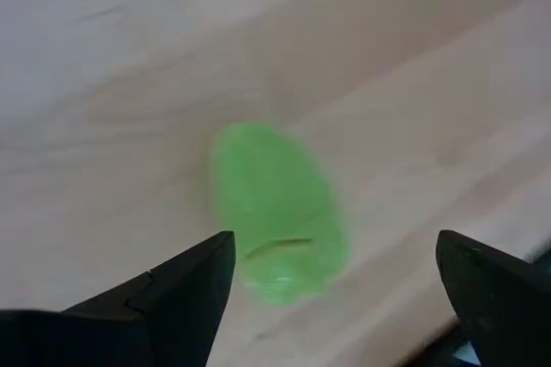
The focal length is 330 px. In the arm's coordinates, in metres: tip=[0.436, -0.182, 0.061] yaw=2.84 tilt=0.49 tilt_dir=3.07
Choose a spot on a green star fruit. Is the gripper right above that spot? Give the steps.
Green star fruit: at (277, 212)
Where the gripper would land: (265, 203)
Gap right in the image: about 0.006 m
Gap up in the image: about -0.005 m
Image right, in the arm's axes = (cos(yaw), sin(yaw)) = (cos(2.84), sin(2.84)) = (-0.955, 0.297)
Image up, in the arm's axes = (-sin(yaw), cos(yaw)) = (-0.297, -0.955)
Move = gap right * image right + gap up * image up = 0.006 * (-0.955, 0.297) + (-0.005) * (-0.297, -0.955) = (-0.004, 0.007) m
Target = tip + move = (0.436, -0.182) + (-0.004, 0.007) = (0.432, -0.175) m
Distance to move = sqrt((-0.004)^2 + 0.007^2) = 0.008 m
Lined up (within 0.02 m)? 0.008 < 0.02, so yes
